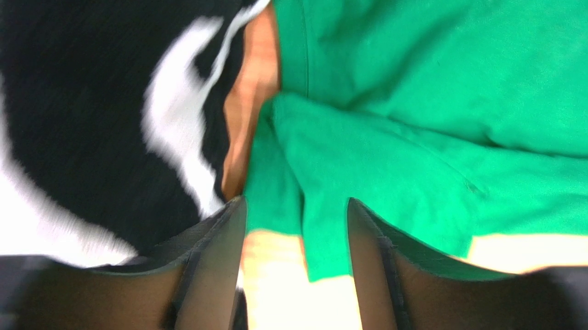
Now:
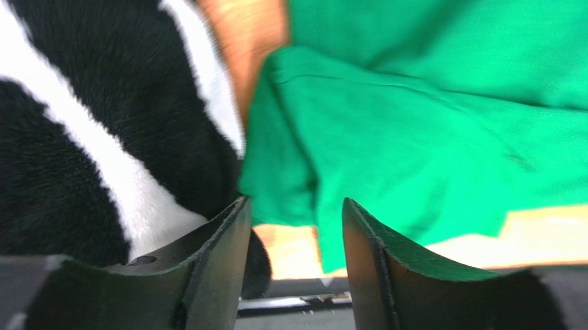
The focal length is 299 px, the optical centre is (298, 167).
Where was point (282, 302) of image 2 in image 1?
out of view
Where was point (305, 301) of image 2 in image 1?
out of view
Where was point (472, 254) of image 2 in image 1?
out of view
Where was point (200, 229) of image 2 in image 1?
on the gripper
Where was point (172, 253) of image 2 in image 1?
on the gripper
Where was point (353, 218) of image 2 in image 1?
on the gripper
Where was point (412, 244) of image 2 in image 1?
on the gripper
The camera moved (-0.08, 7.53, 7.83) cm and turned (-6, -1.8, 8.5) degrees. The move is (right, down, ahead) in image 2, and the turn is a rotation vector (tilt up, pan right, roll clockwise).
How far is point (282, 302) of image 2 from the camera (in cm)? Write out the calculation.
Same point in image 1: out of view, so can't triangulate
Estimated depth ~ 26.7 cm
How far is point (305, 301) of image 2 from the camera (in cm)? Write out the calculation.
Same point in image 1: out of view, so can't triangulate
Estimated depth ~ 27.2 cm
